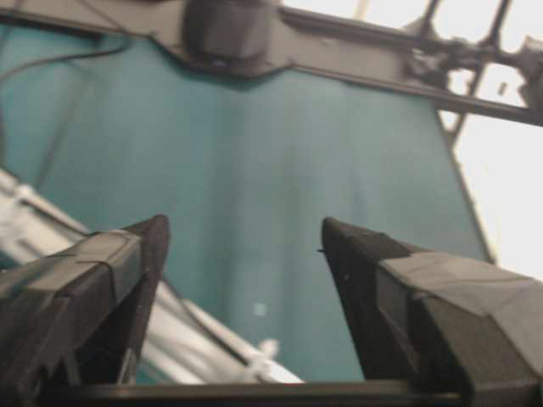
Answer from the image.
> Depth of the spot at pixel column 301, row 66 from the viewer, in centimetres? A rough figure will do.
I'd say 77 centimetres.
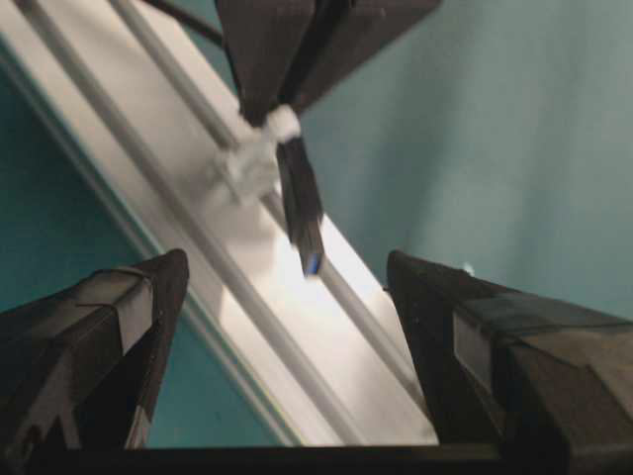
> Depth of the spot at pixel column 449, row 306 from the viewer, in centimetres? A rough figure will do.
I'd say 11 centimetres.
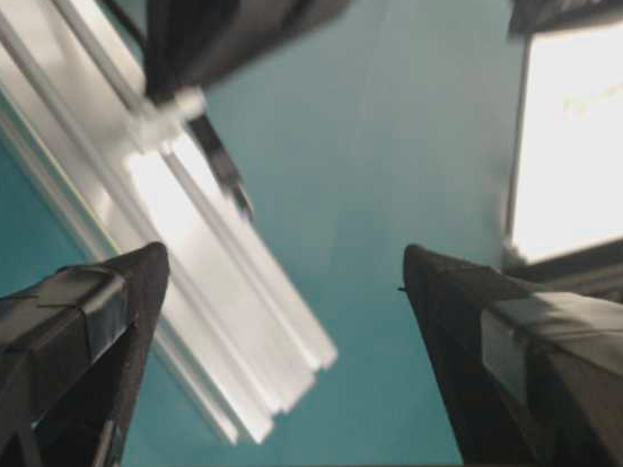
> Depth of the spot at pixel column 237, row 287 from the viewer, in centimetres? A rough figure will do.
I'd say 31 centimetres.
